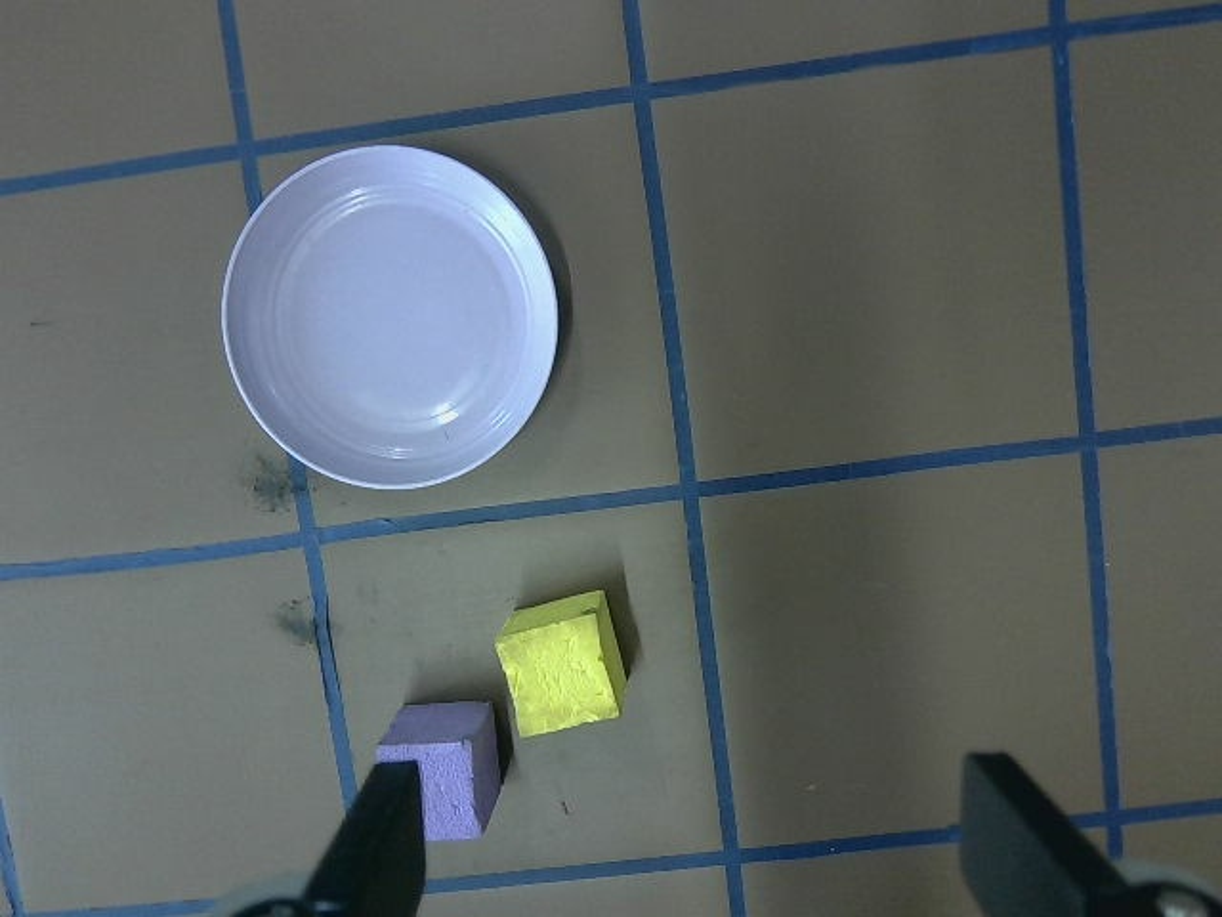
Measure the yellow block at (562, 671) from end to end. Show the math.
Real span ≈ 7.3 cm
Edges: (545, 604), (576, 726)
Span in the image = sqrt((576 - 545)^2 + (726 - 604)^2) = 126 px
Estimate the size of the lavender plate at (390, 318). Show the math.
Real span ≈ 20.1 cm
Edges: (390, 146), (390, 490)
Span in the image = 490 - 146 = 344 px
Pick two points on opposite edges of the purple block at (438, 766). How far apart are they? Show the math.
Real span ≈ 8.3 cm
Edges: (433, 703), (446, 842)
Span in the image = sqrt((446 - 433)^2 + (842 - 703)^2) = 140 px
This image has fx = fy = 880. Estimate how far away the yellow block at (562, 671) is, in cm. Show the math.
Distance from the camera = focal length * real span / span in the image = 880 * 7.3 / 126 = 51.0 cm
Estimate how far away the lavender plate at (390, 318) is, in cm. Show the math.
Distance from the camera = focal length * real span / span in the image = 880 * 20.1 / 344 = 51.4 cm
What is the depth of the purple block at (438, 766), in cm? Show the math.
Distance from the camera = focal length * real span / span in the image = 880 * 8.3 / 140 = 52.2 cm
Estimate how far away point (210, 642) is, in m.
0.567
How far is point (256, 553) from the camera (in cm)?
56.0
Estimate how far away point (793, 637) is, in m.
0.551
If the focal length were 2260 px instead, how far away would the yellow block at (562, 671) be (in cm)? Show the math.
Distance from the camera = focal length * real span / span in the image = 2260 * 7.3 / 126 = 130.9 cm
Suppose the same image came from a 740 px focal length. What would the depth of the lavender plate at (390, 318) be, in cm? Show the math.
Distance from the camera = focal length * real span / span in the image = 740 * 20.1 / 344 = 43.2 cm
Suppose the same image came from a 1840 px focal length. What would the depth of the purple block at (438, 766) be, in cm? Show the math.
Distance from the camera = focal length * real span / span in the image = 1840 * 8.3 / 140 = 109.1 cm
